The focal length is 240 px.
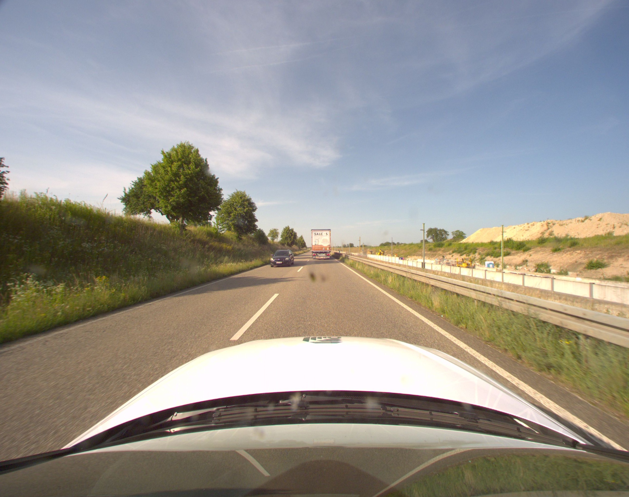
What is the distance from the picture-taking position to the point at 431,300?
5831mm

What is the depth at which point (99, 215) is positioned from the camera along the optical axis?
1415 centimetres

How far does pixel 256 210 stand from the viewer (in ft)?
113

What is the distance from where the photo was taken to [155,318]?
18.1 ft

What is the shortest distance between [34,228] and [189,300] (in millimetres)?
8381

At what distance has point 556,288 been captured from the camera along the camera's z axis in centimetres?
1772

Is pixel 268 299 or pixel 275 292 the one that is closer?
pixel 268 299

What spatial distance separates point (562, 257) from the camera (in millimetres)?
44100

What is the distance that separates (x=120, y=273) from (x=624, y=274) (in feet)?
180

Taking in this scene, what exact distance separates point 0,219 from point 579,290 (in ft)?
101

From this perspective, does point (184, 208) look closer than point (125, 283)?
No

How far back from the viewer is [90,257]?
9931mm

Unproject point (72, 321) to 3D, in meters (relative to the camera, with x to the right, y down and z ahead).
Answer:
(-5.55, 1.65, 5.31)

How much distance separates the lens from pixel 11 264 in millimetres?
7434

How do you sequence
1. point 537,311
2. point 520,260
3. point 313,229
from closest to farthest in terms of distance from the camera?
point 537,311 → point 313,229 → point 520,260

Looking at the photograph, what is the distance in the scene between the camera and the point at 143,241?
48.6 ft

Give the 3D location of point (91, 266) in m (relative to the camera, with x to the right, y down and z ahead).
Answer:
(-9.29, 0.78, 9.62)

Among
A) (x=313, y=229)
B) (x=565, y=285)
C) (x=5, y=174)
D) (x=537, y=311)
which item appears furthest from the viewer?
(x=313, y=229)

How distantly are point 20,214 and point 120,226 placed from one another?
475 cm

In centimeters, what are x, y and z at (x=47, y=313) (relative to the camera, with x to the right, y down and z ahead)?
(-592, 144, 514)

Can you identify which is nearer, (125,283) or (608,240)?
(125,283)

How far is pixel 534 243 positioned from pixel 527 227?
26.3 metres

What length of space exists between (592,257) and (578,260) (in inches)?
65.2
